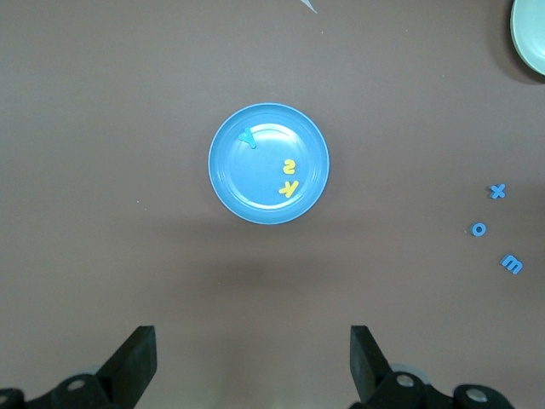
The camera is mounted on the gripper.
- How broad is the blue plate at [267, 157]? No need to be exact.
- 0.20 metres
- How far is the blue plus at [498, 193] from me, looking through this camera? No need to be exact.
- 0.58 metres
